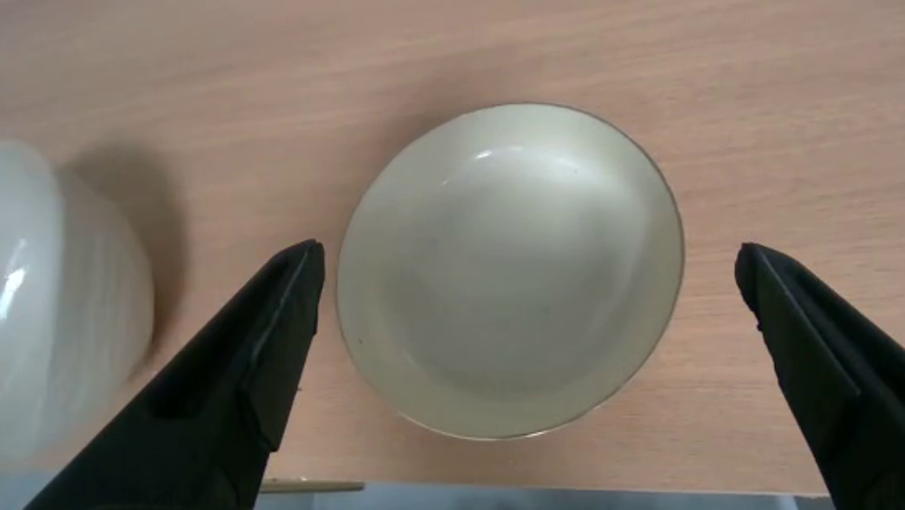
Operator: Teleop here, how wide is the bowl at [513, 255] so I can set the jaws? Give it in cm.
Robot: 14.1 centimeters.
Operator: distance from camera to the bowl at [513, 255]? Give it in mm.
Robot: 230 millimeters.
